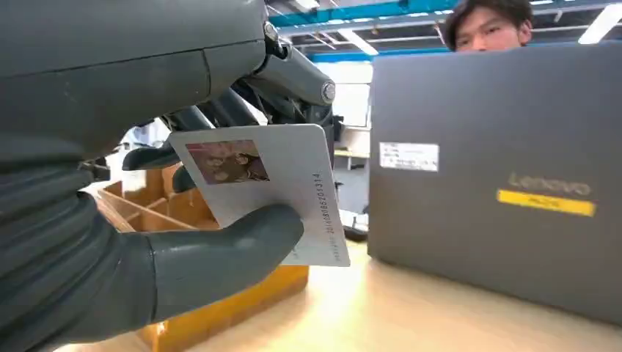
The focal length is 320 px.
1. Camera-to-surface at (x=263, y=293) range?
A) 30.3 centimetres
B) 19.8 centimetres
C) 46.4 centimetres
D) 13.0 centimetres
A
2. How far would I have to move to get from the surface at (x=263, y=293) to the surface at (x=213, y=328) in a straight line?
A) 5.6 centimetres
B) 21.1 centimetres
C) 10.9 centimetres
A
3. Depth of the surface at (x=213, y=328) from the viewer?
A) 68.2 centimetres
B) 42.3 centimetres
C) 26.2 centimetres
C
